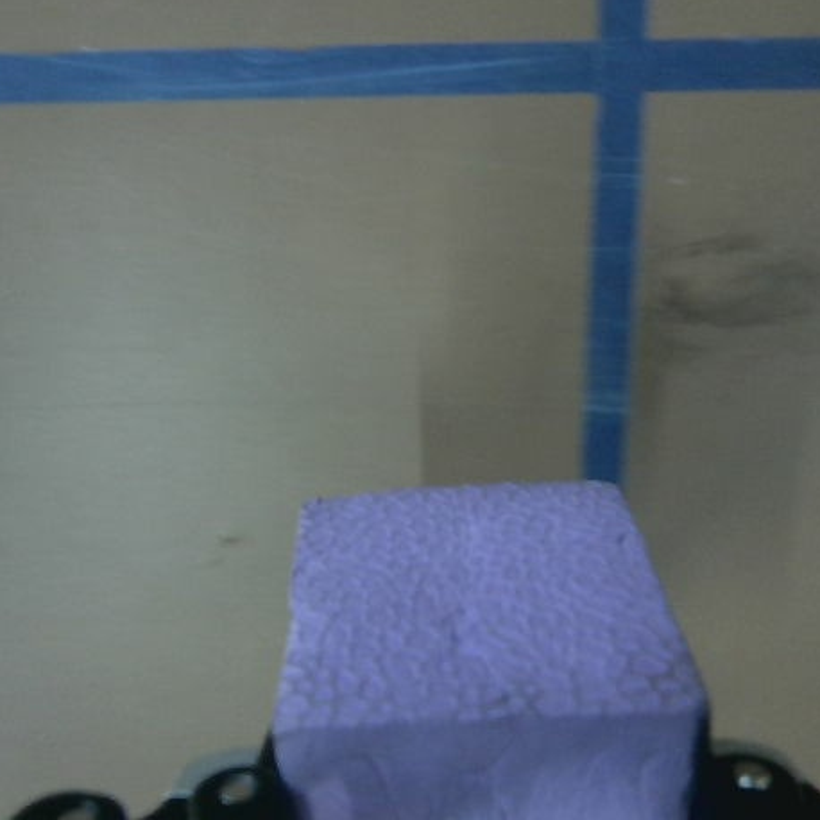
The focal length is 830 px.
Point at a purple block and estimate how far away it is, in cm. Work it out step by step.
Pixel: (484, 650)
Edges: (287, 650), (688, 650)
Apparent size = 688 - 287 = 401 px
True size ≈ 5.9 cm
Depth = focal length · true size / apparent size = 830 · 5.9 / 401 = 12.2 cm
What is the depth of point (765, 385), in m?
0.193
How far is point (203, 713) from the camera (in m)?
0.229
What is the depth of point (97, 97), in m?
0.176
